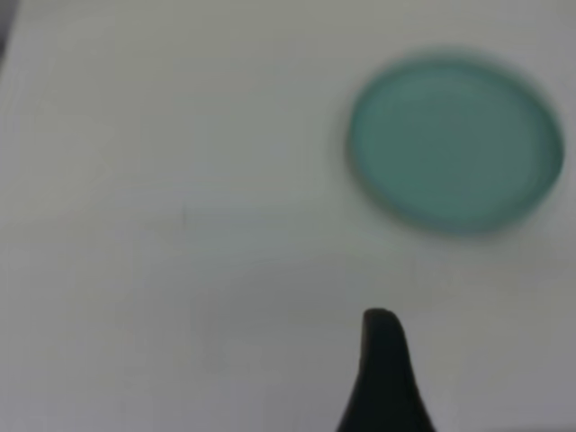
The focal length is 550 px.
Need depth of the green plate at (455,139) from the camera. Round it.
53 cm
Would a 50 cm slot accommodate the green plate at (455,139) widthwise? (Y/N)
Y
